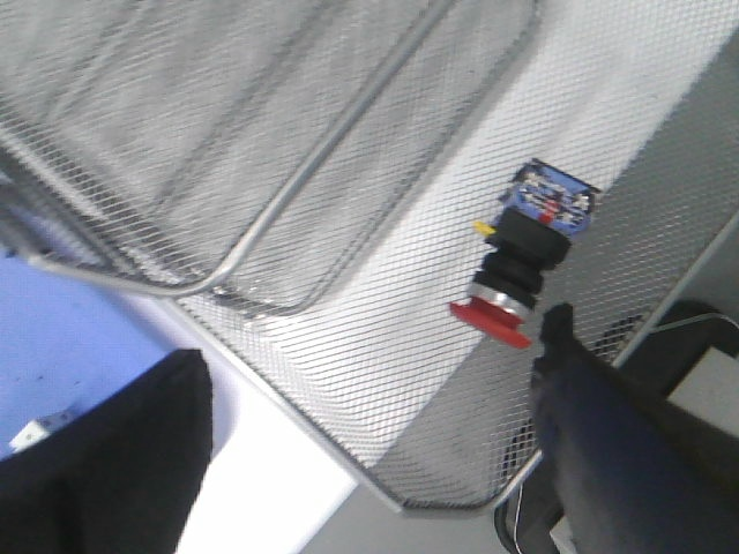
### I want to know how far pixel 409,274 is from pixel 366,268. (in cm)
2.8 cm or so.

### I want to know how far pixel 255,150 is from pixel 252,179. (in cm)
1.9 cm or so.

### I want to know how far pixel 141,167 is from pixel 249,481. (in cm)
21.6 cm or so.

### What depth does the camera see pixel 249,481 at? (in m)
Close to 0.367 m.

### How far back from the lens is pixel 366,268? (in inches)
The depth is 14.6 in.

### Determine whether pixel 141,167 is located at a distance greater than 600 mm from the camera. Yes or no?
No

